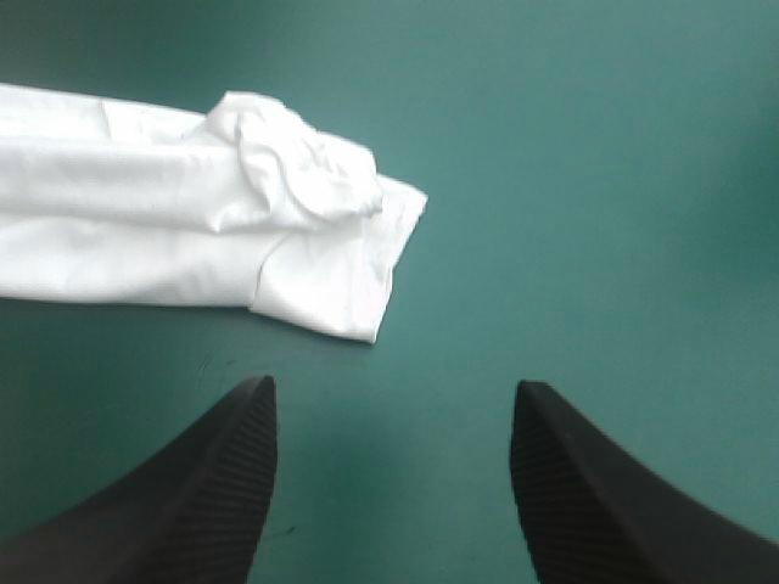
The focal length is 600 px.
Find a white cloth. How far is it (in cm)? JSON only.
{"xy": [236, 206], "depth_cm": 38.8}
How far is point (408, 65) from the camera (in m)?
0.433
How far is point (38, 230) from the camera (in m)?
0.373
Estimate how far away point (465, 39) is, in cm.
44.4
